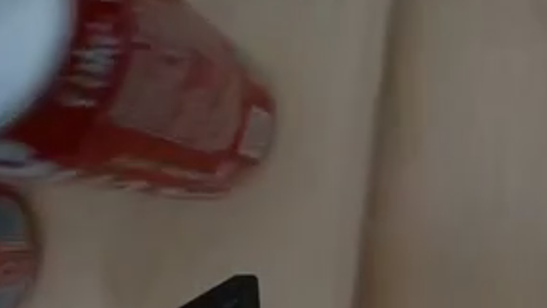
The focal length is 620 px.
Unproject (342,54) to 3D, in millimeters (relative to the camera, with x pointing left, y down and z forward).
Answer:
(-28, -39, 242)

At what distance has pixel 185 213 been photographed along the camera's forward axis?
25.4 cm

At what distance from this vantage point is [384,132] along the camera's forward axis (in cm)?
27.7

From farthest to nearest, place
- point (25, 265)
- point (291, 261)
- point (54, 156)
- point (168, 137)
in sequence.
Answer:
point (25, 265), point (291, 261), point (168, 137), point (54, 156)

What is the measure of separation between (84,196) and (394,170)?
13.3cm

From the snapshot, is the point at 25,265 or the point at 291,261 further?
the point at 25,265

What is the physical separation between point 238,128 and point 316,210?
0.167ft

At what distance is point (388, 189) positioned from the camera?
0.27 meters

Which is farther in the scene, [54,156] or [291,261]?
[291,261]

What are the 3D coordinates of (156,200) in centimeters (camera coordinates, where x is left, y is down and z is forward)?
(4.6, 1.9, 25.9)

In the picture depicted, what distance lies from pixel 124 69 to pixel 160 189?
60 millimetres

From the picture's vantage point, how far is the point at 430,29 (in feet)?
0.91

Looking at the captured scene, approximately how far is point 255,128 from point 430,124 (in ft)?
0.29

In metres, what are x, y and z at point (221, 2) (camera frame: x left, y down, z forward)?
(0.020, -0.061, 0.260)

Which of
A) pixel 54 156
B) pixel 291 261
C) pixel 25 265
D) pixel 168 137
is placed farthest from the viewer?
pixel 25 265

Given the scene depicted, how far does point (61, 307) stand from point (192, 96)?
13.9 centimetres

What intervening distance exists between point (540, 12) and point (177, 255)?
18.7 cm

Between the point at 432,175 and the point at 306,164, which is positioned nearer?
the point at 306,164

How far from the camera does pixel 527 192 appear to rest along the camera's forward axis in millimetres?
255

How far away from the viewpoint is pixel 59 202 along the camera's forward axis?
272 millimetres

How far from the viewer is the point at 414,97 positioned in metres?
0.28

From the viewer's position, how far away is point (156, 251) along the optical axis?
0.839ft

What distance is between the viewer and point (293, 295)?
236 mm
